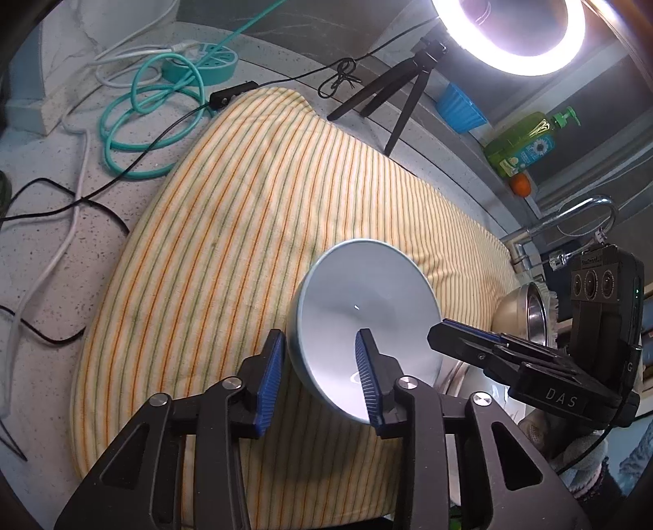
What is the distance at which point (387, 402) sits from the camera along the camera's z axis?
0.234ft

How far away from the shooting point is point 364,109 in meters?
0.373

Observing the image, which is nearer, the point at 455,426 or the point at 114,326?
the point at 455,426

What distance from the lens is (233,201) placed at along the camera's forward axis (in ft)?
0.585

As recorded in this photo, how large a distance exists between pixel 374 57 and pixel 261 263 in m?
0.491

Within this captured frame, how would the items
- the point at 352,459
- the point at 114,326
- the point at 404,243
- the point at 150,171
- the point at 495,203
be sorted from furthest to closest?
1. the point at 495,203
2. the point at 404,243
3. the point at 150,171
4. the point at 352,459
5. the point at 114,326

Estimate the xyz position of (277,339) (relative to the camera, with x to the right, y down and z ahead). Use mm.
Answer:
(-20, 32, 111)

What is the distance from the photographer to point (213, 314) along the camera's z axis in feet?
0.487

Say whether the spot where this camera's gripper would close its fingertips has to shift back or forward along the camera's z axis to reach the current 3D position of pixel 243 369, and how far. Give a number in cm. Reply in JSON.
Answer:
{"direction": "back", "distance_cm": 4.2}

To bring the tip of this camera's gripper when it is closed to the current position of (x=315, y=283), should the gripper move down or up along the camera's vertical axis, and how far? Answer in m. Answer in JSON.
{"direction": "up", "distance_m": 0.028}

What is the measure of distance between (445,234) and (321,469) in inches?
11.98

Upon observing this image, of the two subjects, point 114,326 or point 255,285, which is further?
point 255,285

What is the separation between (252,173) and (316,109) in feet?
0.734

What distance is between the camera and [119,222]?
0.511ft

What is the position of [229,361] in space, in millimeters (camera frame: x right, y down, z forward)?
(-59, 58, 143)

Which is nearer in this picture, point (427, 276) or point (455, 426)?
point (455, 426)

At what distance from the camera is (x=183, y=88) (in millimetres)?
223

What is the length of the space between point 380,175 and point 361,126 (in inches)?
6.41

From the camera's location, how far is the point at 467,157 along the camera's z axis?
0.430m

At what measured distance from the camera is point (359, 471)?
15.2 centimetres

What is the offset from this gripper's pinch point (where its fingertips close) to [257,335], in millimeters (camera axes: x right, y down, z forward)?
(-43, 8, 27)

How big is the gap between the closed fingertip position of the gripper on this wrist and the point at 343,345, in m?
0.027

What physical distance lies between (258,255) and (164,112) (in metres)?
0.225

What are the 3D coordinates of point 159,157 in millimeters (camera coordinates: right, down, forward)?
(-160, -111, 190)

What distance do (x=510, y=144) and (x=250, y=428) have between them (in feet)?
2.121

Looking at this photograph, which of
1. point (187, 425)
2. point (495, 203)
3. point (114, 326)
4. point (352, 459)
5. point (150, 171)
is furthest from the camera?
point (495, 203)

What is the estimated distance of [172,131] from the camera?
202 mm
